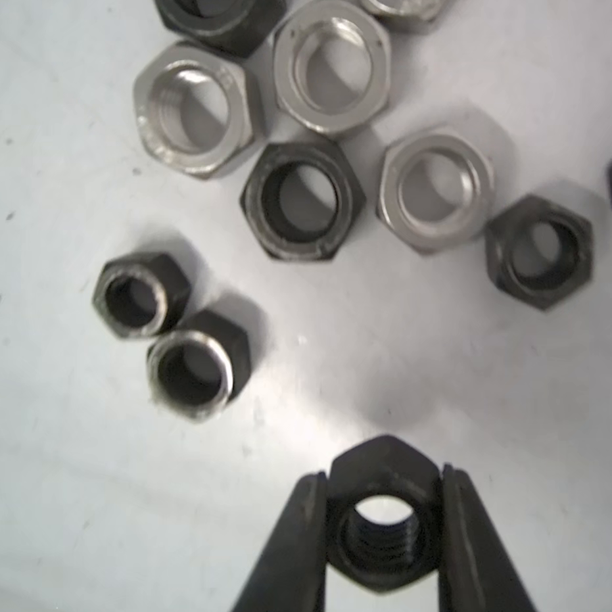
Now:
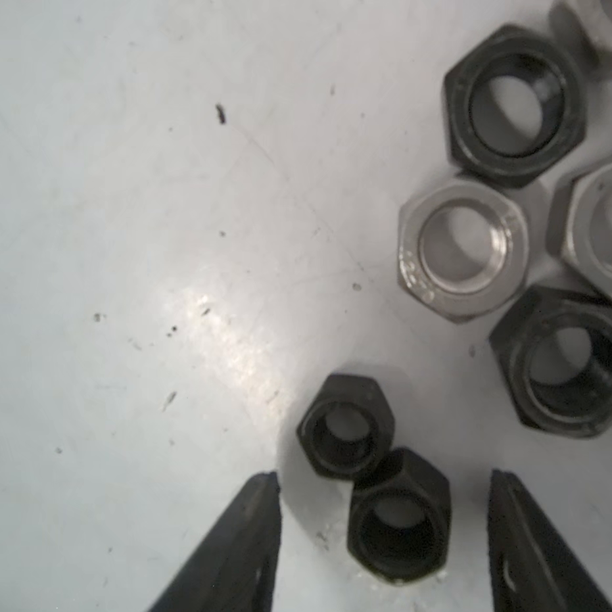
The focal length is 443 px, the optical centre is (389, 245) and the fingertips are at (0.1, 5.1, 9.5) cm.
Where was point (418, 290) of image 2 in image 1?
[162, 156]
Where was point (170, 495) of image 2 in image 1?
[15, 390]
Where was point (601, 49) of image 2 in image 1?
out of view
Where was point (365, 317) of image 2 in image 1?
[150, 197]
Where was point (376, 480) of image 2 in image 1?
[168, 336]
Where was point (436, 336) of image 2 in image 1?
[208, 202]
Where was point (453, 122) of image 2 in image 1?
out of view
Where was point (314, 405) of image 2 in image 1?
[105, 279]
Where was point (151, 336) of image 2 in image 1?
out of view
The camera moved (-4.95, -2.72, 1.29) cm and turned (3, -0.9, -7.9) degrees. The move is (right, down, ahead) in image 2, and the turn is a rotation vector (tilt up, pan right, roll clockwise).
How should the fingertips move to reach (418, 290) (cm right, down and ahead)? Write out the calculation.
In image 1: (162, 156)
Lens distortion: small
With the camera's turn undone = (162, 156) rotated by (-3, 0.9, 7.9) degrees = (186, 151)
Parallax in x = 186 - 418 = -232 px
Pixels from centre = 186 - 389 = -203 px
Depth = (focal length * move right - pixels from centre * move ahead) / parallax = (443 * (-4.95) - (-203) * 1.29) / (-232) = (-2192.85 - (-261.87)) / (-232) = -1930.98 / (-232) = 8.3 cm
Right of the camera = (x - centre x) * depth / focal length = (418 - 389) * 8.3 / 443 = 0.5 cm
Down from the camera = (y - centre y) * depth / focal length = (290 - 245) * 8.3 / 443 = 0.8 cm
Offset = (right, down, depth) - fingertips = (0.5, 0.8, 8.3) - (0.1, 5.1, 9.5) = (0.4, -4.3, -1.2) cm
Between the fingers? no
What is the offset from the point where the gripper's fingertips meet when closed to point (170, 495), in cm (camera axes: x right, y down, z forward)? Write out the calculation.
In image 1: (15, 390)
Lens distortion: small
With the camera's turn undone = (15, 390) rotated by (-3, 0.9, 7.9) degrees = (3, 361)
Parallax in x = 3 - 170 = -167 px
Pixels from centre = 3 - 389 = -386 px
Depth = (focal length * move right - pixels from centre * move ahead) / parallax = (443 * (-4.95) - (-386) * 1.29) / (-167) = (-2192.85 - (-497.94)) / (-167) = -1694.91 / (-167) = 10.1 cm
Right of the camera ≈ -5.0 cm
Down from the camera ≈ 5.3 cm
Offset = (right, down, depth) - fingertips = (-5.0, 5.3, 10.1) - (0.1, 5.1, 9.5) = (-5.1, 0.2, 0.6) cm
Between the fingers? no
